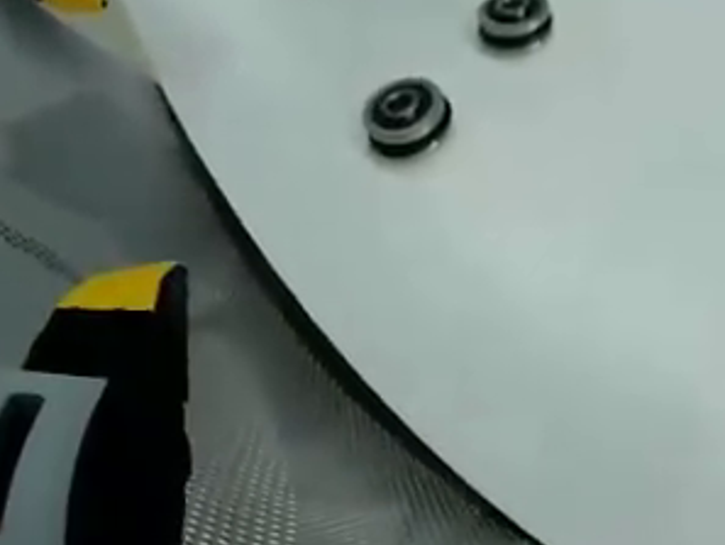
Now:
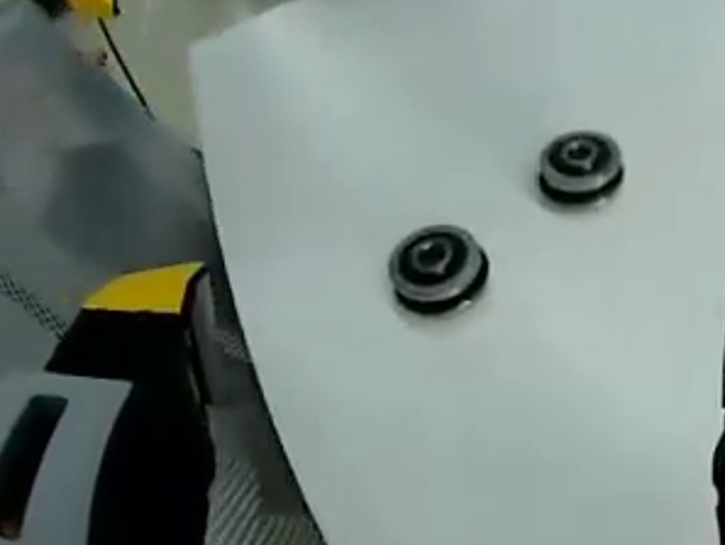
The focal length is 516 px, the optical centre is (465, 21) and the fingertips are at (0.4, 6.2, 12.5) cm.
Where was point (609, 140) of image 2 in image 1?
out of view
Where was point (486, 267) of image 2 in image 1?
[449, 110]
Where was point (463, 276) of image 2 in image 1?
[430, 119]
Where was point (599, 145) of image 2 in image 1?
out of view
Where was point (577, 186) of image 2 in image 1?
[512, 32]
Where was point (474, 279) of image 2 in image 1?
[441, 121]
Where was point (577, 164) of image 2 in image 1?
[511, 14]
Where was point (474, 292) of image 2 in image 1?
[441, 131]
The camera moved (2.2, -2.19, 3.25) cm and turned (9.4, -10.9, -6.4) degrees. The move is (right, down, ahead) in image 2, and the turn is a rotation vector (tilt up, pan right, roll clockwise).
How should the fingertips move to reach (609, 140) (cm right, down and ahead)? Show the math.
Match in image 1: out of view, so can't triangulate
Depth by eye ≈ 25.3 cm
Right of the camera ≈ 7.4 cm
Down from the camera ≈ 6.1 cm
Offset = (right, down, depth) − fingertips = (7.4, 6.1, 25.3) − (0.4, 6.2, 12.5) = (7.0, -0.1, 12.8) cm
Would closing now pinch that exact spot? no
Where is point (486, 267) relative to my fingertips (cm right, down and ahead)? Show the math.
Match in image 1: (449, 110)
Lens distortion: too large to triangulate
Depth by eye ≈ 20.8 cm
Right of the camera ≈ 1.0 cm
Down from the camera ≈ 10.8 cm
Offset = (right, down, depth) − fingertips = (1.0, 10.8, 20.8) − (0.4, 6.2, 12.5) = (0.6, 4.6, 8.3) cm
Would closing now pinch that exact spot? no
